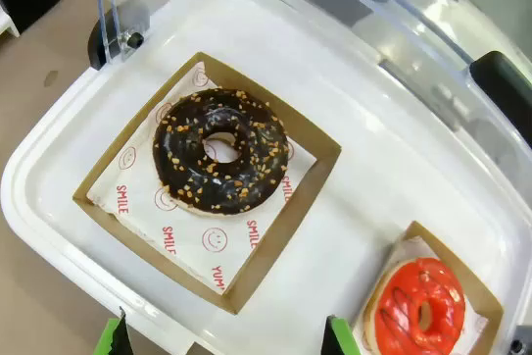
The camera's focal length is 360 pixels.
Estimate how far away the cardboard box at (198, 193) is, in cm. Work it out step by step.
True size ≈ 14.9 cm
Opposite edges: (149, 263), (270, 93)
Size in the image = √((270 − 149)² + (263 − 93)²) = 209 px
Distance = focal length × true size ÷ size in the image = 360 × 14.9 ÷ 209 = 25.7 cm
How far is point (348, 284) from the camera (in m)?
0.261
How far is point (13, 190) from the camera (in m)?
0.217
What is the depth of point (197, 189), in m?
0.223
